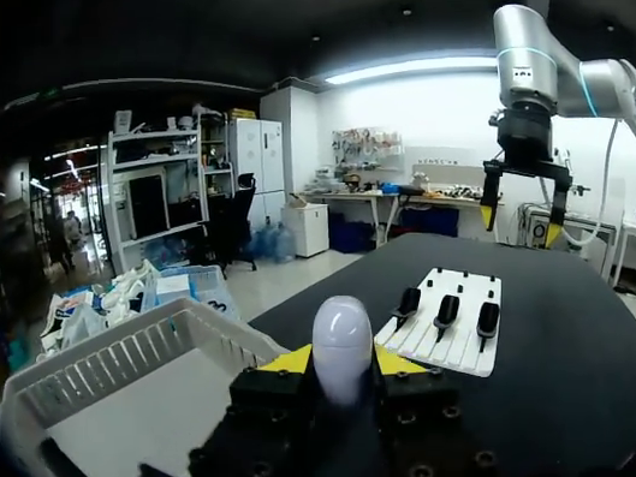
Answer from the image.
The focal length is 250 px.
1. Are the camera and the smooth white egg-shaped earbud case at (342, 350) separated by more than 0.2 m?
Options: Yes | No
No
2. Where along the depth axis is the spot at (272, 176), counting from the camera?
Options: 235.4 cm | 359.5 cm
359.5 cm
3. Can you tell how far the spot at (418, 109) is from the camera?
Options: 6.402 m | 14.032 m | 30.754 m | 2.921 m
2.921 m
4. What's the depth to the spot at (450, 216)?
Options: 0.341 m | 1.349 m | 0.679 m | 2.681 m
2.681 m
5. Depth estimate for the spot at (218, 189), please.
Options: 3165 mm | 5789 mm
3165 mm
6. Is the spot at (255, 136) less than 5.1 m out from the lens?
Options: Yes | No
Yes
